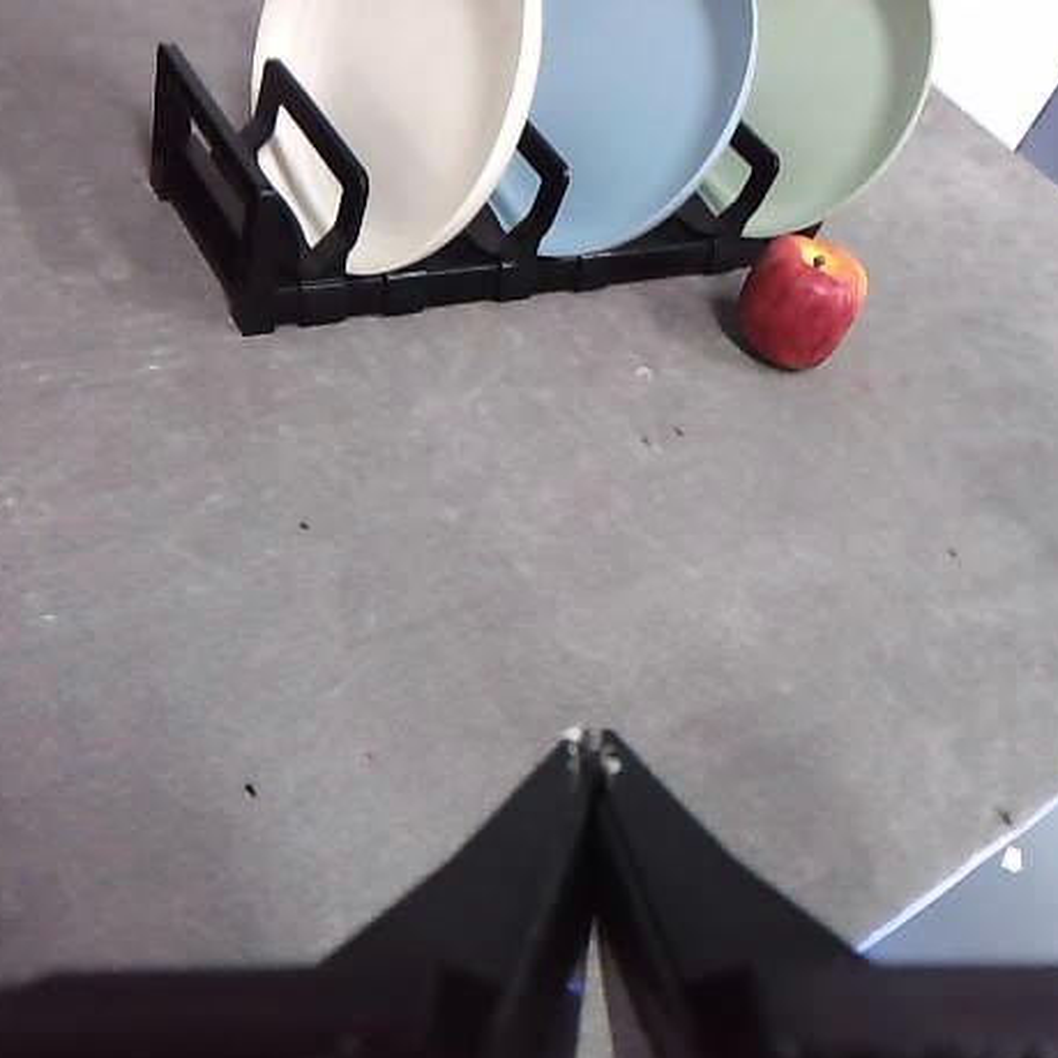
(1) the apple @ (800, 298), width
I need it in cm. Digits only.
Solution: 6.6
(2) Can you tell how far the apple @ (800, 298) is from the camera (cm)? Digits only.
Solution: 59.6
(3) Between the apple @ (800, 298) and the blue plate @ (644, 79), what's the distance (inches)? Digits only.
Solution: 5.8
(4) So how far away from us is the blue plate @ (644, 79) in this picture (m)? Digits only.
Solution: 0.577
